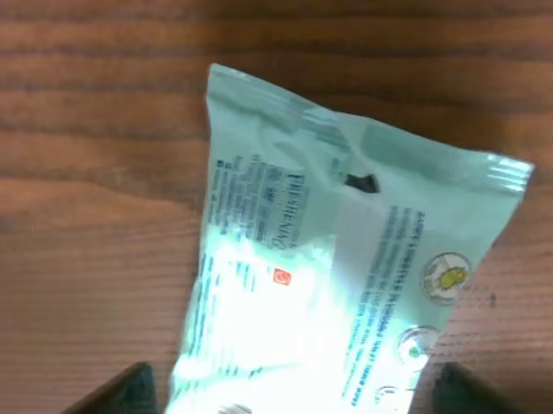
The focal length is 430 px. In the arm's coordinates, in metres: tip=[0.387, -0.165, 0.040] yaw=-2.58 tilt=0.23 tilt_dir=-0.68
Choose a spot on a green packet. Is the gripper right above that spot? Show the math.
Green packet: pixel (358, 213)
Where the gripper would land: (296, 333)
Gap right in the picture ~ 0.015 m
Gap up in the picture ~ 0.035 m
Picture right, in the arm's axes = (cos(yaw), sin(yaw)) = (cos(-2.58), sin(-2.58)) = (-0.846, -0.533)
Picture up, in the arm's axes = (-sin(yaw), cos(yaw)) = (0.533, -0.846)
Move = gap right * picture right + gap up * picture up = 0.015 * (-0.846, -0.533) + 0.035 * (0.533, -0.846) = (0.006, -0.038) m
Goal = tip + move = (0.387, -0.165) + (0.006, -0.038) = (0.393, -0.203) m
Distance to move = sqrt(0.006**2 + (-0.038)**2) = 0.038 m
Lined up (within 0.02 m)? 0.038 >= 0.02, so no
